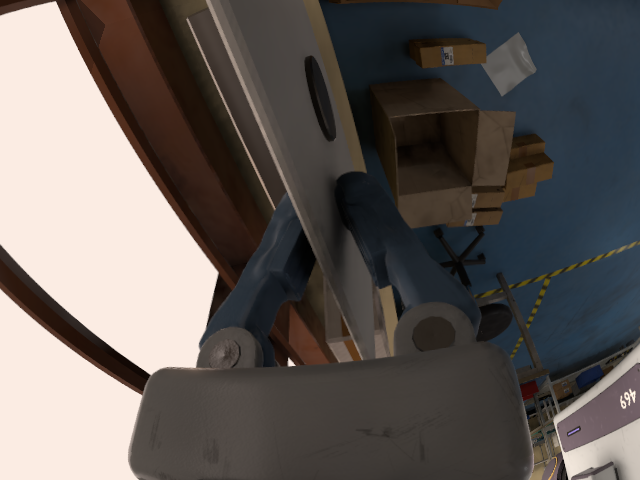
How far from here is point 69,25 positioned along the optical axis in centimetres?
7.9

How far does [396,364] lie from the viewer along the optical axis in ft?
0.152

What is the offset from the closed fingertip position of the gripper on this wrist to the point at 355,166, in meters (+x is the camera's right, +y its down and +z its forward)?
(0.025, -0.047, 0.142)

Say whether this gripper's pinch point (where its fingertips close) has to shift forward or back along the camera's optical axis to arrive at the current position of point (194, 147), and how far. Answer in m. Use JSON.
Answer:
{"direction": "forward", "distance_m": 0.076}

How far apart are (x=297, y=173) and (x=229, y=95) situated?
11.9 centimetres

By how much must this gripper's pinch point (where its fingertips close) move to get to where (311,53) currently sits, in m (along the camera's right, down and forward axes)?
(-0.009, -0.066, 0.000)

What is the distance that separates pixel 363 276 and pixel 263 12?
12.3cm

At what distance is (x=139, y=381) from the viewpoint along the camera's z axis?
3.58 inches

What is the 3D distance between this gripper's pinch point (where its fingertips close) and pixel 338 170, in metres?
0.018

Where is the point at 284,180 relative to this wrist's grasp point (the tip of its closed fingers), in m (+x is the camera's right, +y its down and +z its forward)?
(-0.013, 0.002, -0.051)

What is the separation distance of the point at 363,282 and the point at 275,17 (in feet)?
0.389

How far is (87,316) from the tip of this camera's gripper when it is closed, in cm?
13.7

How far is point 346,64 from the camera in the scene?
107.4cm

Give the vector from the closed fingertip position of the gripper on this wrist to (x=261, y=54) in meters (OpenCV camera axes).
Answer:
(-0.018, -0.023, -0.064)

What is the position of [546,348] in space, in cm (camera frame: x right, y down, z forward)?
(278.1, 133.2, 305.3)

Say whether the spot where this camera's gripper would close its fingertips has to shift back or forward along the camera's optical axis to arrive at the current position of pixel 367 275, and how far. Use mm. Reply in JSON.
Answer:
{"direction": "forward", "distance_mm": 51}

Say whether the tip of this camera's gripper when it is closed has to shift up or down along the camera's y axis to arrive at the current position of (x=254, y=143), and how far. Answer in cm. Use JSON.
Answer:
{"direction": "up", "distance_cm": 4.2}

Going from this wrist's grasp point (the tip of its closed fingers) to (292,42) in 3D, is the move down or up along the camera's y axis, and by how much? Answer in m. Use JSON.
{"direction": "up", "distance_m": 0.048}

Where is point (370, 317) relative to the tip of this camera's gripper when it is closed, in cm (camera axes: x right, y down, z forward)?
(2.0, 5.5, 3.6)

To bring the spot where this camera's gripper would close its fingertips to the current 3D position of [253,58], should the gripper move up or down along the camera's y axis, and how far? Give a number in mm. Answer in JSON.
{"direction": "up", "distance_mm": 19}
